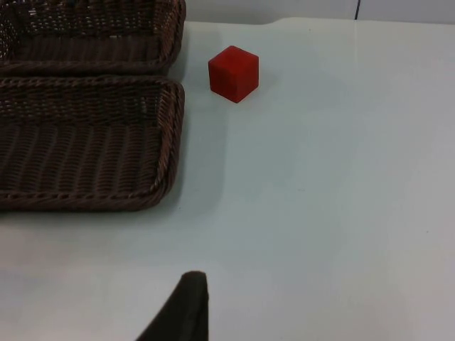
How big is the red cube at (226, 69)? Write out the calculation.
Physical span ≈ 7.8 cm
Endpoints: (209, 61), (258, 85)
Apparent span = sqrt((258 - 209)^2 + (85 - 61)^2) = 55 px
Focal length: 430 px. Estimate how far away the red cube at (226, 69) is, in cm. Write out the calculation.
Depth = focal length * physical span / apparent span = 430 * 7.8 / 55 = 61.0 cm
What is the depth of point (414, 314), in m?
0.395
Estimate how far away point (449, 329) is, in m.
0.385
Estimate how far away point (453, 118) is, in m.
0.558
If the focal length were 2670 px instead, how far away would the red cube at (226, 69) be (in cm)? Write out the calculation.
Depth = focal length * physical span / apparent span = 2670 * 7.8 / 55 = 378.7 cm
